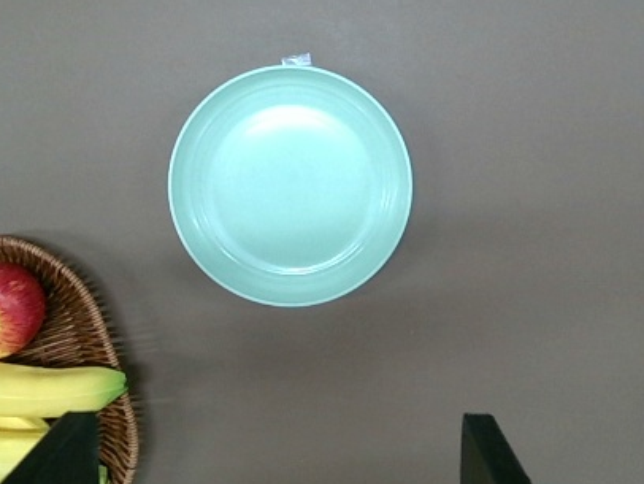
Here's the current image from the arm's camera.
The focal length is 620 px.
Estimate depth: the mint-green plate at (292,189).
51.5 cm.
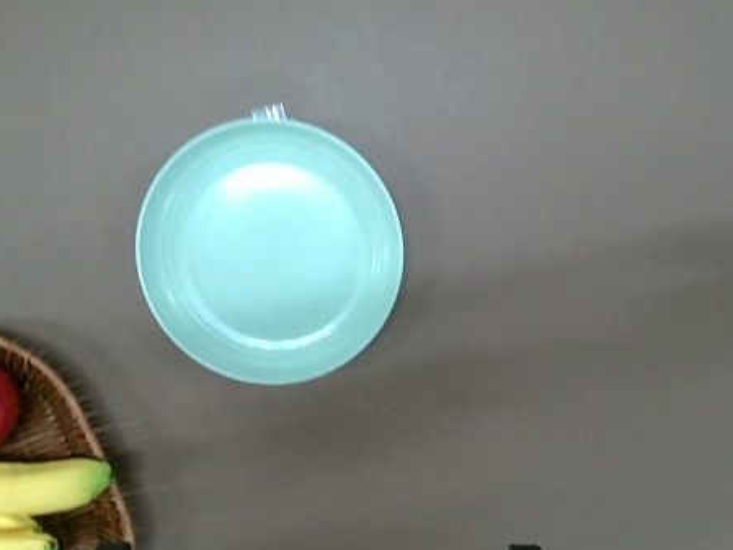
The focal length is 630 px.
Estimate depth: the basket at (49,410).
49.3 cm.
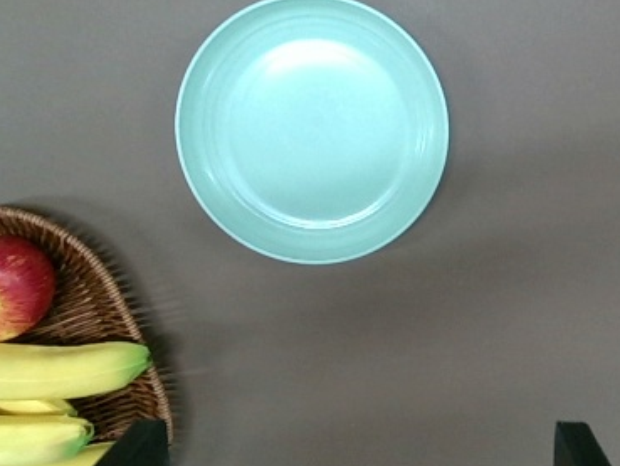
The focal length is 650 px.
Estimate depth: the mint-green plate at (311,130).
49.1 cm.
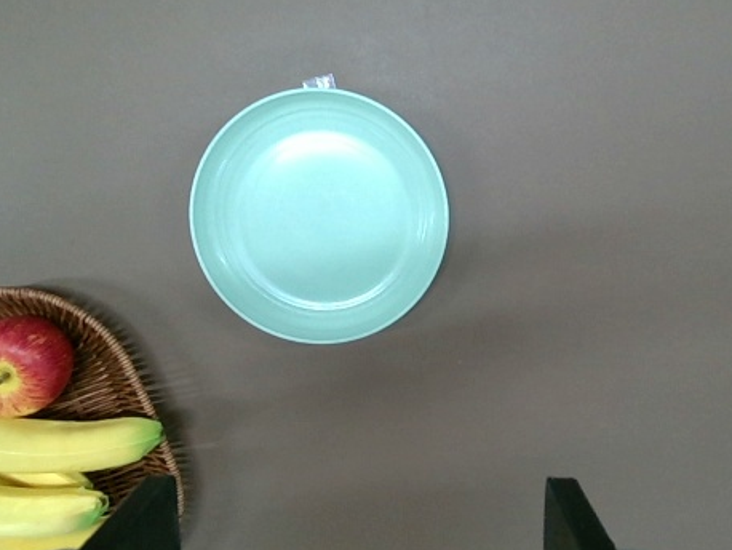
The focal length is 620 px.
Estimate depth: the brown wicker basket at (111,360).
51.1 cm.
